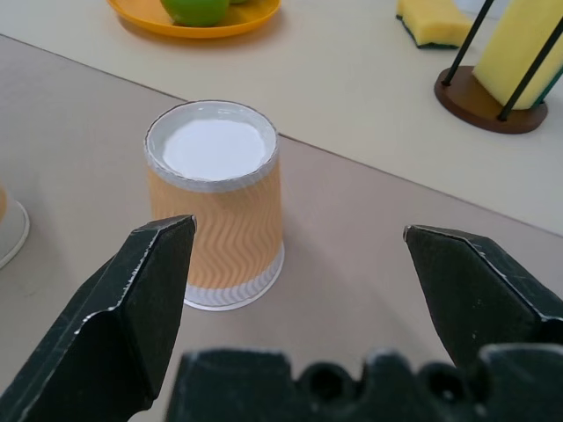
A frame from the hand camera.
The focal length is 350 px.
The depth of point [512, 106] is 13 inches.
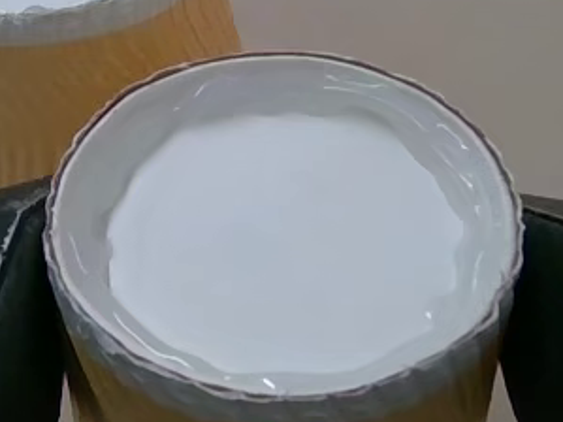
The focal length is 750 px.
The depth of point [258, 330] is 3 inches.
